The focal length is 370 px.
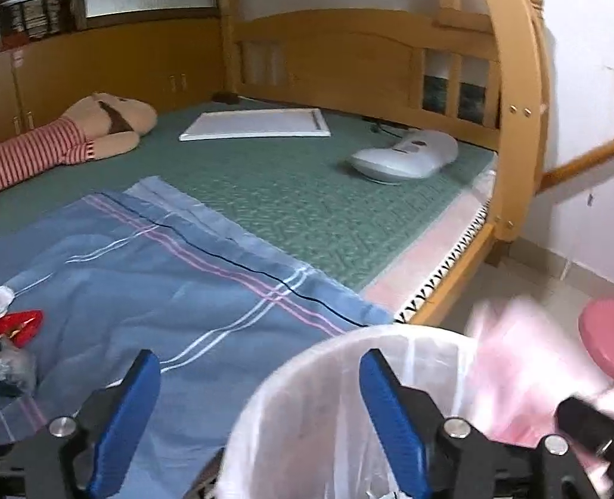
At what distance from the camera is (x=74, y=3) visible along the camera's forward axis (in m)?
1.081

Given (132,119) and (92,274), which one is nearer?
(92,274)

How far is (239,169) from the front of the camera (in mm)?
888

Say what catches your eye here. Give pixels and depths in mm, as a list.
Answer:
- green mat (302, 202): 729 mm
- striped stuffed toy (70, 142): 969 mm
- white flat board (255, 124): 1262 mm
- blue striped sheet (154, 285): 477 mm
- bin (273, 417): 257 mm

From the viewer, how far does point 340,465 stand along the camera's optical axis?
0.340 metres

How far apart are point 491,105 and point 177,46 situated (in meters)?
1.378

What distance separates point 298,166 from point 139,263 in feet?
1.655

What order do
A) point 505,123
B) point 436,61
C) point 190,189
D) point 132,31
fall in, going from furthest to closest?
1. point 132,31
2. point 436,61
3. point 190,189
4. point 505,123

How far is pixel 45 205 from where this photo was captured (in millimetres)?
723

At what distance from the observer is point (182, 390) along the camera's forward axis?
338 millimetres

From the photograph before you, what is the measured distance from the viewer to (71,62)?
1.127 m

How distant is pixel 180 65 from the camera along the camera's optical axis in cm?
153.7

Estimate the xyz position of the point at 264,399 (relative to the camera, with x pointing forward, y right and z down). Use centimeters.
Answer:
(25.1, -2.9, 10.9)

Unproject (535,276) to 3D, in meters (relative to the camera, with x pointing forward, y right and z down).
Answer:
(1.160, 0.848, 0.090)

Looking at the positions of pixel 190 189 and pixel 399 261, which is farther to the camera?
pixel 190 189

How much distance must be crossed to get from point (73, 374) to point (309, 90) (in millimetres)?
1458

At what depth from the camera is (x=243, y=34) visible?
1.581m

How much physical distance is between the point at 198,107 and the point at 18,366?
1.547 m
